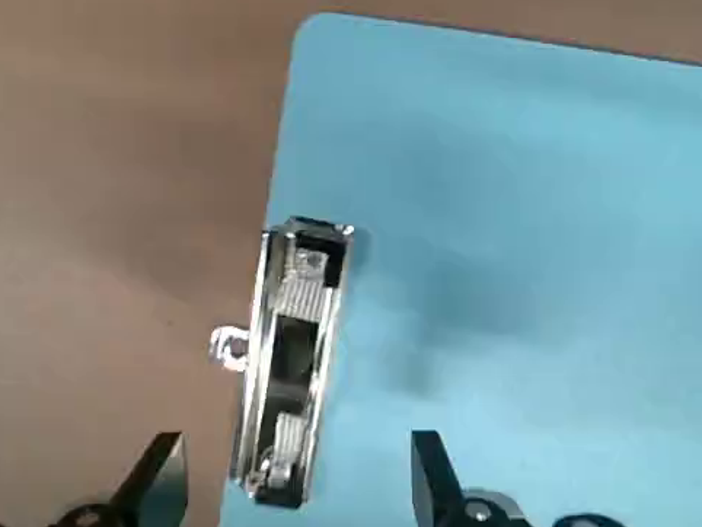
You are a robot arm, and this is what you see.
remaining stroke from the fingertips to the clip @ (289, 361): 21 millimetres
